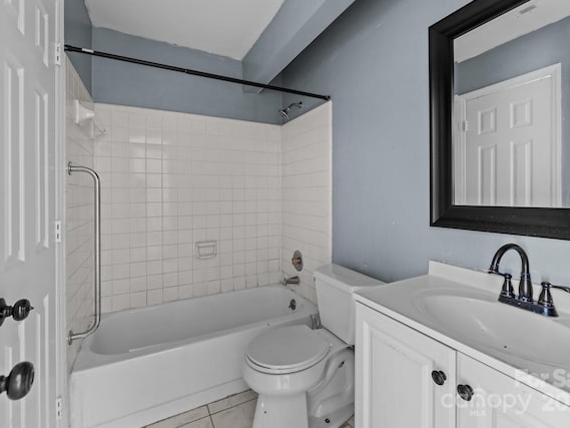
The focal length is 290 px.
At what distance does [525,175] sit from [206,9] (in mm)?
2073

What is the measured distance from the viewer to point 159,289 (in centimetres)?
237

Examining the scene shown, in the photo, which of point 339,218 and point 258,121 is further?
point 258,121

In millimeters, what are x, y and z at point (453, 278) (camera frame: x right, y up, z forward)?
(728, -277, 1241)

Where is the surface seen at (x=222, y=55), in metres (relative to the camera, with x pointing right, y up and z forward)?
(-0.53, 1.37, 2.59)

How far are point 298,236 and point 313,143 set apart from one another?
2.55ft

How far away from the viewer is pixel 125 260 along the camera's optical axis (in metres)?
2.27

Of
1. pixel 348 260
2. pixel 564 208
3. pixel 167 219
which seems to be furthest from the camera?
pixel 167 219

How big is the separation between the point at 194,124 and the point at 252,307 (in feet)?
5.33

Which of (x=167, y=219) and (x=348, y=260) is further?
(x=167, y=219)

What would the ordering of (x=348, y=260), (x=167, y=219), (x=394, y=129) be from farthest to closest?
(x=167, y=219)
(x=348, y=260)
(x=394, y=129)

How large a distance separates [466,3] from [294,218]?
5.88ft

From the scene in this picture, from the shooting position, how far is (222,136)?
2.58m

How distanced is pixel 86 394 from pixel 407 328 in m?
1.58

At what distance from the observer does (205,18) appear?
2.08m

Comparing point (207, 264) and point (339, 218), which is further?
point (207, 264)

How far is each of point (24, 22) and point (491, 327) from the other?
67.3 inches

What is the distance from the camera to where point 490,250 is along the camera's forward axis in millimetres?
1124

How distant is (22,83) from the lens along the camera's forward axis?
852 millimetres

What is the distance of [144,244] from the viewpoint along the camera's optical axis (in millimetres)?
2323

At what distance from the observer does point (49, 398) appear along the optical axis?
111 centimetres

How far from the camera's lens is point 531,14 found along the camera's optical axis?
3.29ft

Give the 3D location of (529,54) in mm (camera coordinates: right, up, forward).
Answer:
(874, 569, 1015)
